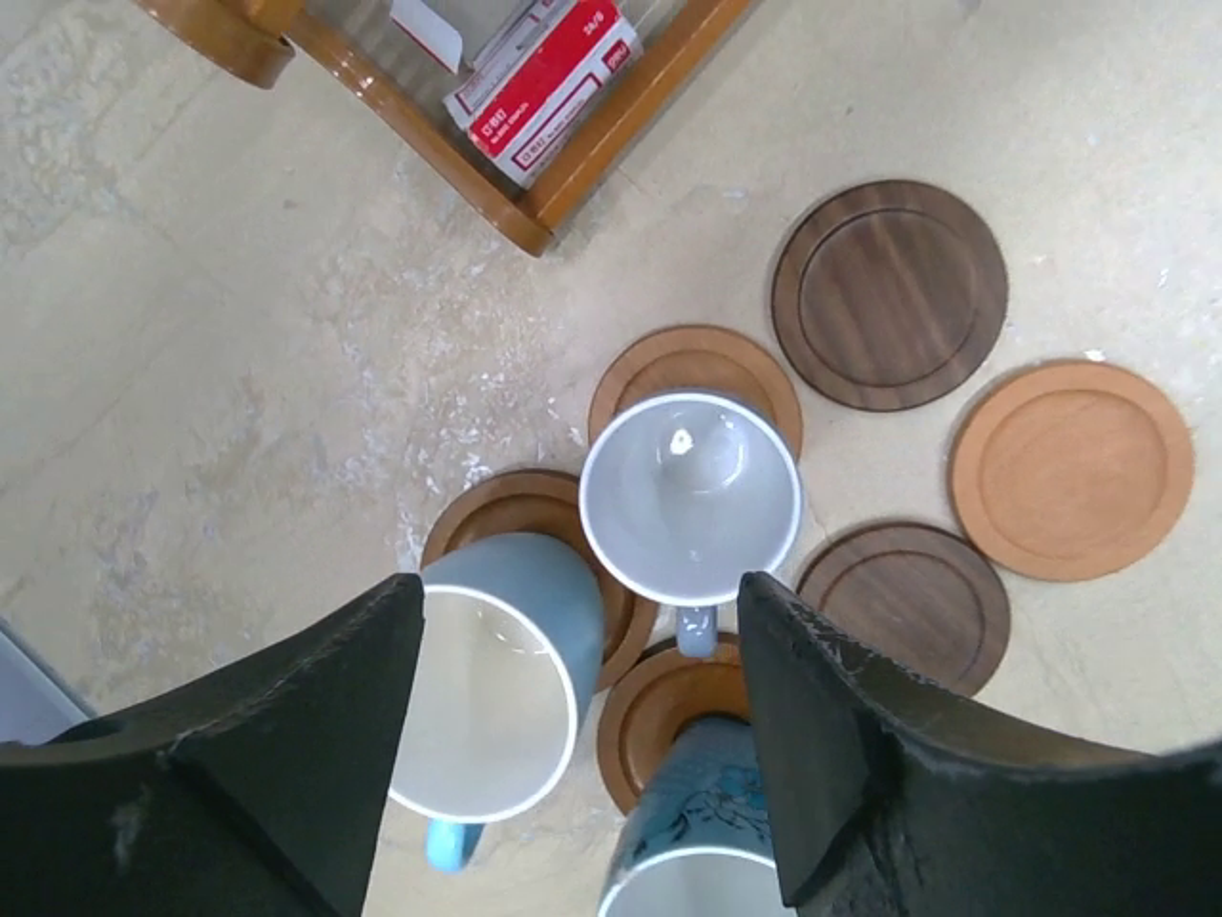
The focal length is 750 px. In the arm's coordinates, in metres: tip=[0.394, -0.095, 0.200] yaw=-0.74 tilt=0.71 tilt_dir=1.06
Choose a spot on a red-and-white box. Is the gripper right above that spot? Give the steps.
Red-and-white box: pixel (537, 81)
Going straight down, the gripper lands at: (672, 467)
Error right in the image ≈ -0.047 m
Error up in the image ≈ 0.144 m
Image right, in the arm's axes = (cos(yaw), sin(yaw)) = (cos(-0.74), sin(-0.74)) = (0.738, -0.674)
Image up, in the arm's axes = (-sin(yaw), cos(yaw)) = (0.674, 0.738)
Move = error right · image right + error up · image up = -0.047 · (0.738, -0.674) + 0.144 · (0.674, 0.738) = (0.062, 0.138) m
Goal = tip + move = (0.394, -0.095) + (0.062, 0.138) = (0.456, 0.043) m
Distance to move = √(0.062² + 0.138²) = 0.151 m
Lined up (within 0.02 m)? 0.151 ≥ 0.02, so no
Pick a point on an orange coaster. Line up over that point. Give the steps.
Orange coaster: pixel (707, 358)
Going straight down, the gripper lands at: (672, 467)
Error right in the image ≈ 0.013 m
Error up in the image ≈ 0.046 m
Image right, in the arm's axes = (cos(yaw), sin(yaw)) = (cos(-0.74), sin(-0.74)) = (0.738, -0.674)
Image up, in the arm's axes = (-sin(yaw), cos(yaw)) = (0.674, 0.738)
Move = error right · image right + error up · image up = 0.013 · (0.738, -0.674) + 0.046 · (0.674, 0.738) = (0.041, 0.025) m
Goal = tip + move = (0.394, -0.095) + (0.041, 0.025) = (0.435, -0.070) m
Distance to move = √(0.041² + 0.025²) = 0.048 m
Already lined up (within 0.02 m)? 0.048 ≥ 0.02, so no
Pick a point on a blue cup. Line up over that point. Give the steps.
Blue cup: pixel (715, 835)
Going straight down, the gripper lands at: (672, 467)
Error right in the image ≈ 0.025 m
Error up in the image ≈ -0.104 m
Image right, in the arm's axes = (cos(yaw), sin(yaw)) = (cos(-0.74), sin(-0.74)) = (0.738, -0.674)
Image up, in the arm's axes = (-sin(yaw), cos(yaw)) = (0.674, 0.738)
Move = error right · image right + error up · image up = 0.025 · (0.738, -0.674) + (-0.104) · (0.674, 0.738) = (-0.052, -0.094) m
Goal = tip + move = (0.394, -0.095) + (-0.052, -0.094) = (0.342, -0.189) m
Distance to move = √((-0.052)² + (-0.094)²) = 0.107 m
Already lined up (within 0.02 m)? 0.107 ≥ 0.02, so no
